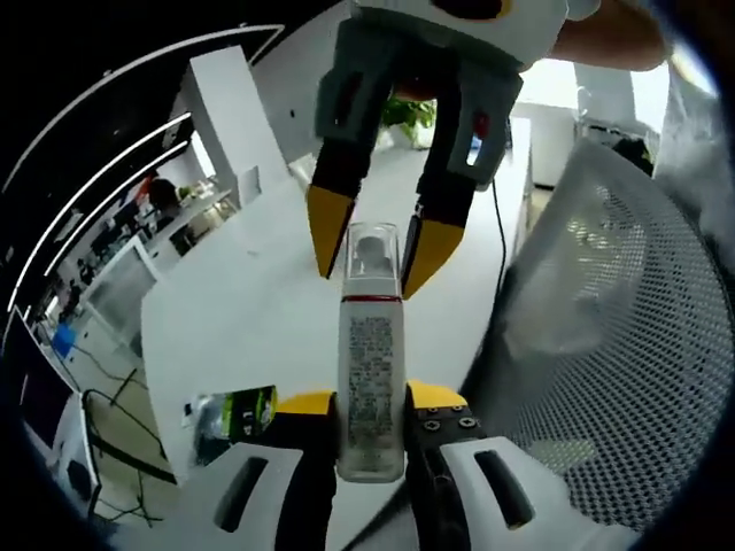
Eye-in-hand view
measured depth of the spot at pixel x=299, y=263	486 mm
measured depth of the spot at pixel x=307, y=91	2476 mm
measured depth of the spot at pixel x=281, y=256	535 mm
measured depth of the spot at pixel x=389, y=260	113 mm
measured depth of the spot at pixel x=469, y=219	442 mm
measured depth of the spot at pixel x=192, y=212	2179 mm
